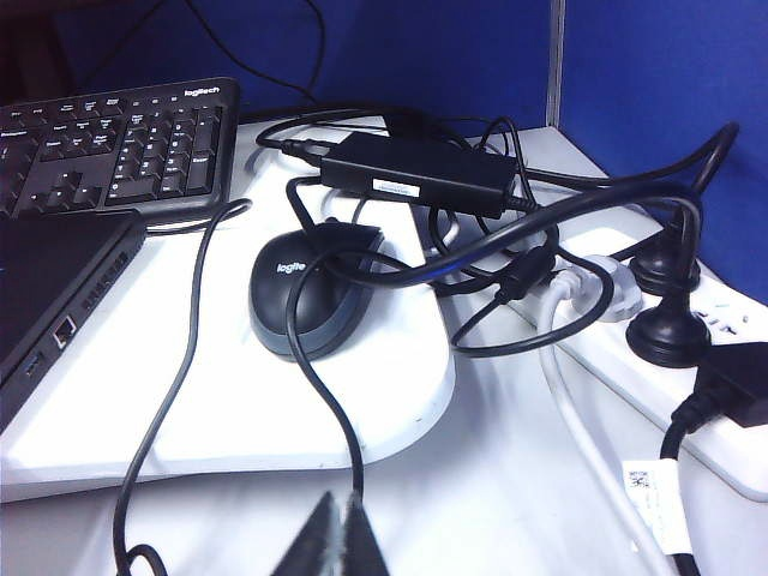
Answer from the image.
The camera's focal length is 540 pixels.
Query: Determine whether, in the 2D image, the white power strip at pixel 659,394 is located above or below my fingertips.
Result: above
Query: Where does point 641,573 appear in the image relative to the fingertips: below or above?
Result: below
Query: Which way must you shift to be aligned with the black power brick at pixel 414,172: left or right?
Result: right
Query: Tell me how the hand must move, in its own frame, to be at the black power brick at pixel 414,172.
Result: right: 1.9 centimetres, down: 4.5 centimetres, forward: 29.1 centimetres
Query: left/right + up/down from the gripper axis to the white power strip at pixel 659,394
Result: right: 13.0 centimetres, down: 9.3 centimetres
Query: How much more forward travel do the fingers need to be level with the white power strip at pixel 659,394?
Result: around 13.0 centimetres
